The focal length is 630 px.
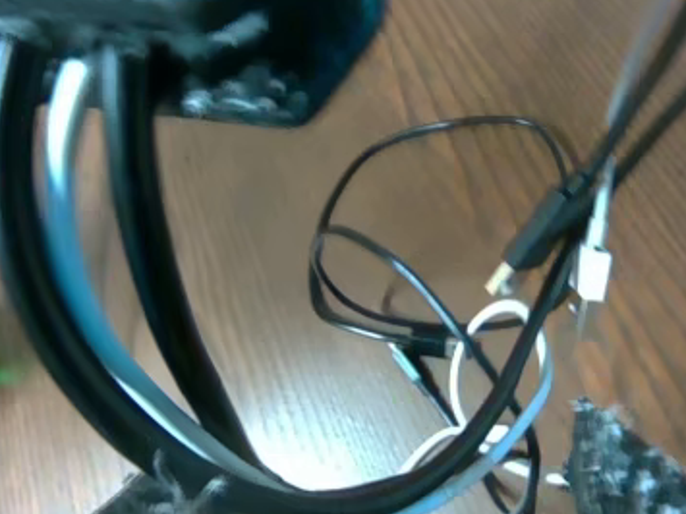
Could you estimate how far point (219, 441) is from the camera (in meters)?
0.090

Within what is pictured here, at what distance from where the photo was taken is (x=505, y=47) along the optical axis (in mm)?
419

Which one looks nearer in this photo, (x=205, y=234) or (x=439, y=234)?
(x=439, y=234)

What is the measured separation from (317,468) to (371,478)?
33 mm

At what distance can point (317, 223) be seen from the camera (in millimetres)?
423

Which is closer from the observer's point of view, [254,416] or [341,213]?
[254,416]

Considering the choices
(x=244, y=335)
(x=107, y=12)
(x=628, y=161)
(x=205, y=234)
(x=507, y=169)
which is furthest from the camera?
(x=205, y=234)

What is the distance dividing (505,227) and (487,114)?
0.081 m

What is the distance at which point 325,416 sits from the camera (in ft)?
1.228

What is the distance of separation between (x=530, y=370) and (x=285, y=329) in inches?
6.09

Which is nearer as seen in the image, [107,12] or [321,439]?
[107,12]

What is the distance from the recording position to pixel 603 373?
326mm

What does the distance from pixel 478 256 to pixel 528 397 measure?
0.290 ft

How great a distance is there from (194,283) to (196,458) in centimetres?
36.9

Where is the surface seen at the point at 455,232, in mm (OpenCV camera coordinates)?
(70, -15, 385)

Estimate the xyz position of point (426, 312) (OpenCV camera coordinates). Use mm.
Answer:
(50, 33, 374)

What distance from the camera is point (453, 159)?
40.4 cm

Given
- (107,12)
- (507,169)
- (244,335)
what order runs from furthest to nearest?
1. (244,335)
2. (507,169)
3. (107,12)

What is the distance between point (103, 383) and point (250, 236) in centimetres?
36.3

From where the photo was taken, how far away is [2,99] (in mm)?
64

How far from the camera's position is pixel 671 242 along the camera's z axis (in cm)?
33.7

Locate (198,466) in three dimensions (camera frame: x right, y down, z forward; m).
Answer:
(-0.018, 0.027, 0.082)

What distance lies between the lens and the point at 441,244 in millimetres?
386
